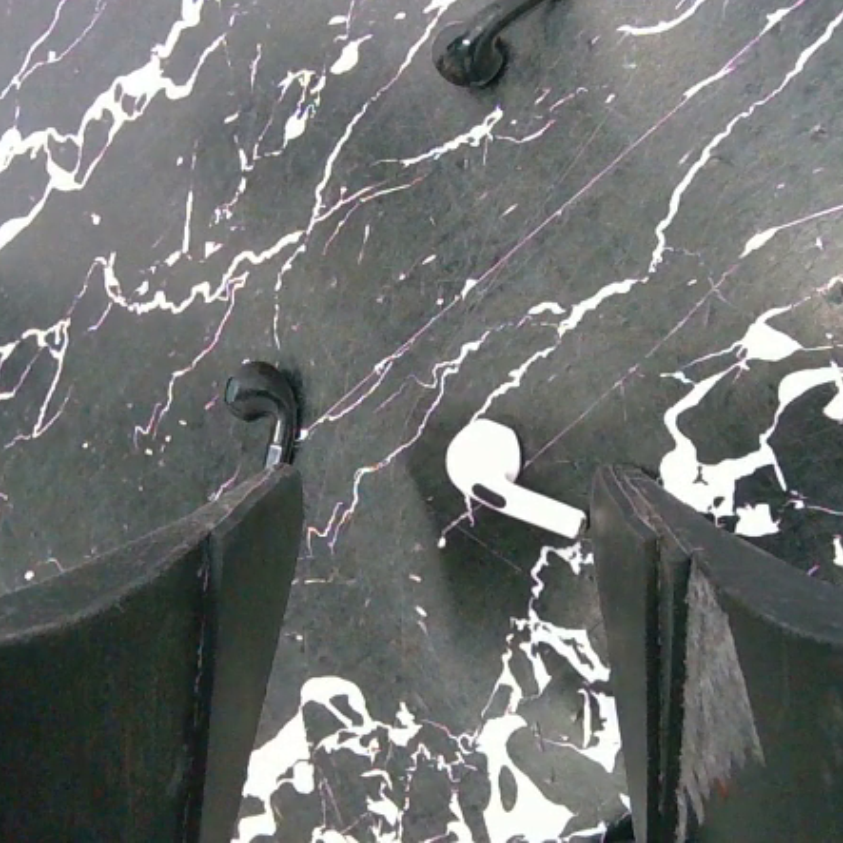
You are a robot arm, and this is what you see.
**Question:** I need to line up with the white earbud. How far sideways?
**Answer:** Right: 1.3 cm

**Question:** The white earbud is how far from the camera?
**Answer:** 15.8 cm

